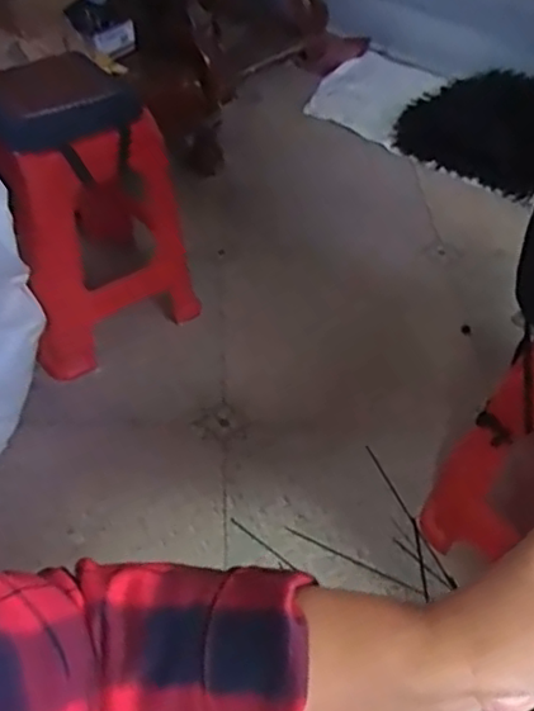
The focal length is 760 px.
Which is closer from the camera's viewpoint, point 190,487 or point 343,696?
point 343,696

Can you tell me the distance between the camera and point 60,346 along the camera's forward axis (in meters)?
1.732

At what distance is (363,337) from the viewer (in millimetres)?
2014

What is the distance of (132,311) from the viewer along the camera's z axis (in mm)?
1818

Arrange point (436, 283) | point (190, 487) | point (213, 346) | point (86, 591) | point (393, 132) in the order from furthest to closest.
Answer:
point (393, 132)
point (436, 283)
point (213, 346)
point (190, 487)
point (86, 591)

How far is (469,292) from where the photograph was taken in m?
2.065

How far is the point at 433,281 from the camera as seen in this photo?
2.118 m

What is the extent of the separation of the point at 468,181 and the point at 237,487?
1.362 metres

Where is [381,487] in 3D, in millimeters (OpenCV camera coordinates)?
(234, 271, 1560)

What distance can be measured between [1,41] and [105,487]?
145.2cm

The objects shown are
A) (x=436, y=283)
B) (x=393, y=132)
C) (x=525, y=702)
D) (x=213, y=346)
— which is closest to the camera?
(x=525, y=702)

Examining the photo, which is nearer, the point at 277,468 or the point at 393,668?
the point at 393,668

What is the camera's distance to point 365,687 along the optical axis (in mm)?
329

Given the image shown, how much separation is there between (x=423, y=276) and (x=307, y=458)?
80.3 centimetres

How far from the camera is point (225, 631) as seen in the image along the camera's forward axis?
344 mm

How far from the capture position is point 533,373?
115.8 centimetres

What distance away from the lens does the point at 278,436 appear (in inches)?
62.83

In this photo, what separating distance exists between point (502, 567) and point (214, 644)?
0.435 feet

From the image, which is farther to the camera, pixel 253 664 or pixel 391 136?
pixel 391 136

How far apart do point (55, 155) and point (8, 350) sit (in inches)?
16.05

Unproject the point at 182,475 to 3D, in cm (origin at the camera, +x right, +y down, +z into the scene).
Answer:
(-17.5, 24.8, 155.9)

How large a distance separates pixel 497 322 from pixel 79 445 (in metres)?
1.084

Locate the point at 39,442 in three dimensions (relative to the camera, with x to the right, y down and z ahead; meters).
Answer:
(-0.472, 0.182, 1.571)
